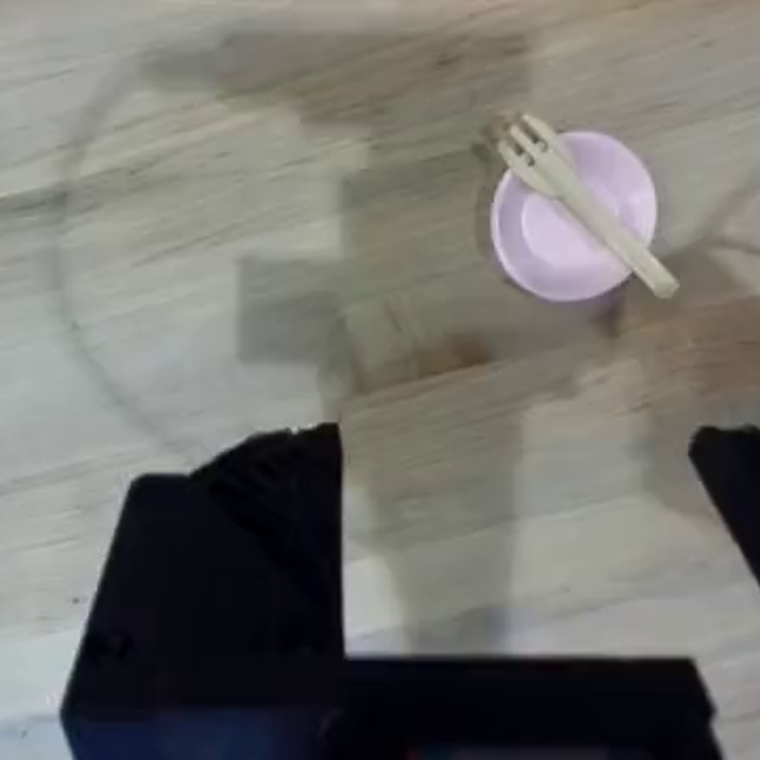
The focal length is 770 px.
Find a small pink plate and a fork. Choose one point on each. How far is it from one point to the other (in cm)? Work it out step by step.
Small pink plate: pixel (558, 262), depth ~ 37.8 cm
Fork: pixel (530, 146), depth ~ 35.3 cm
Difference across the image ~ 5.3 cm
Depth difference = 37.8 - 35.3 = 2.5 cm
Distance = sqrt(difference across the image**2 + depth difference**2) = sqrt(5.3**2 + 2.5**2) = 5.9 cm
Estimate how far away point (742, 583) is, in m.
0.433
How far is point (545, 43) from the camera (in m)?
0.357
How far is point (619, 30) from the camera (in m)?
0.357
